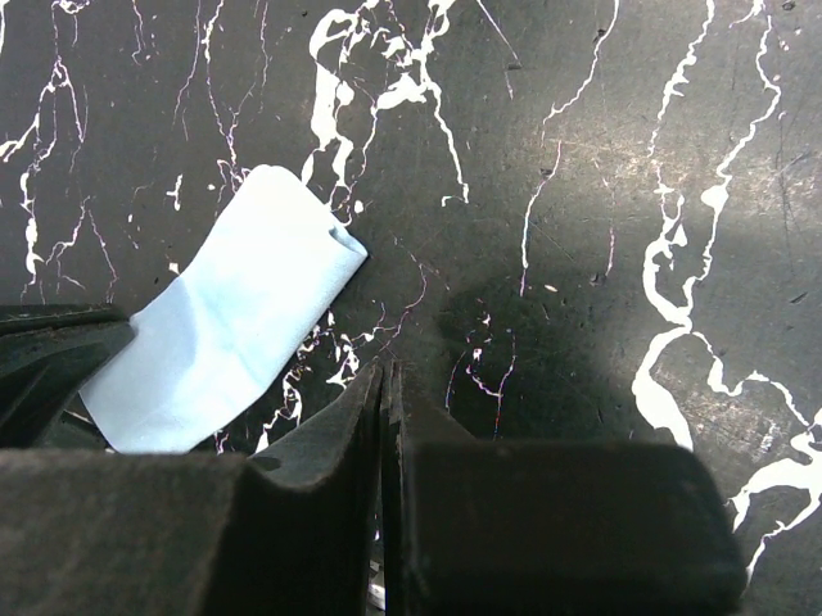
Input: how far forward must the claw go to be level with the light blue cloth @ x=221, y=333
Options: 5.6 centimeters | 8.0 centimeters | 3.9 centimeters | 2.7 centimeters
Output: 5.6 centimeters
